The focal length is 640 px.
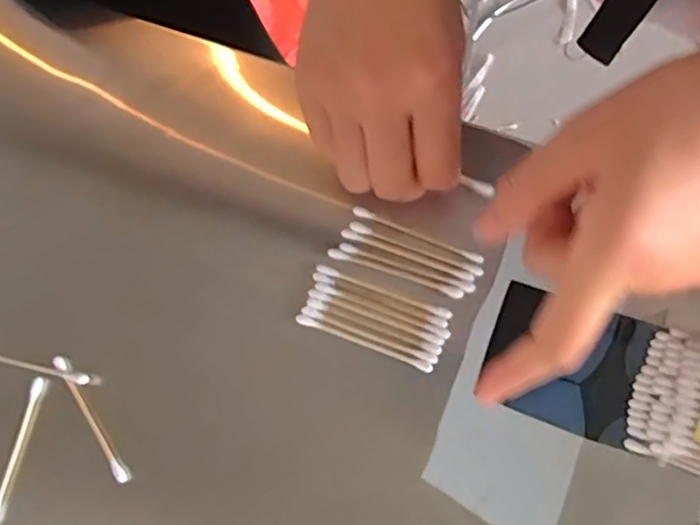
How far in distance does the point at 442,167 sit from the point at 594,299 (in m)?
0.097

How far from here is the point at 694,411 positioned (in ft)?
0.936

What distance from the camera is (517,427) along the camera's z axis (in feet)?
1.004

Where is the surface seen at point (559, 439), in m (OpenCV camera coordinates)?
(0.101, 0.085, 0.302)

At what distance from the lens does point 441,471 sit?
30.4cm

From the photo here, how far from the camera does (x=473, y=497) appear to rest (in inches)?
11.84

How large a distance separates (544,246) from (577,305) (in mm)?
40

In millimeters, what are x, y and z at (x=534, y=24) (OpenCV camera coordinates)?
(247, -318, 832)

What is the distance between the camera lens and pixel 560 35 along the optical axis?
832mm

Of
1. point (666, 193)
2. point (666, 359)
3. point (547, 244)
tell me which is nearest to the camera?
point (666, 193)

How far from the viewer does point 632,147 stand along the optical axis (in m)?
0.202

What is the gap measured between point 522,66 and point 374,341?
64.1 centimetres

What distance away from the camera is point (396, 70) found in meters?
0.261

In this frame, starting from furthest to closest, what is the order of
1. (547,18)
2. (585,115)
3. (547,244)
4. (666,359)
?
1. (547,18)
2. (666,359)
3. (547,244)
4. (585,115)

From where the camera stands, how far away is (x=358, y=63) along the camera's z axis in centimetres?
26.6

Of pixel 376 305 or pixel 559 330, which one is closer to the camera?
pixel 559 330

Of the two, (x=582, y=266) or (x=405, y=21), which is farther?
(x=405, y=21)

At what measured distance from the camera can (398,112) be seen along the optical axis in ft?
0.887

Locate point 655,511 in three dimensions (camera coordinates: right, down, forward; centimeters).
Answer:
(14.6, 11.9, 29.8)

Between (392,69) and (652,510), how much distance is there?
23.9cm

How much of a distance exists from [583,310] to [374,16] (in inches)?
5.83

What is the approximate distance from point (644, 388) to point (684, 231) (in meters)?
0.117

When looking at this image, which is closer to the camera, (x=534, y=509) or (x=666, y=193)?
(x=666, y=193)
